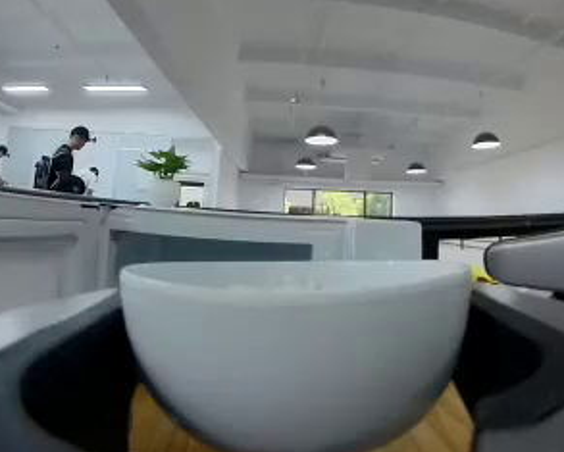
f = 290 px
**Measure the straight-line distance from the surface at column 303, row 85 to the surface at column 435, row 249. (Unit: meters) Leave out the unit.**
3.59

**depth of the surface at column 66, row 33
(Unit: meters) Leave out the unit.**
2.31

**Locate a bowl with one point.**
column 295, row 364

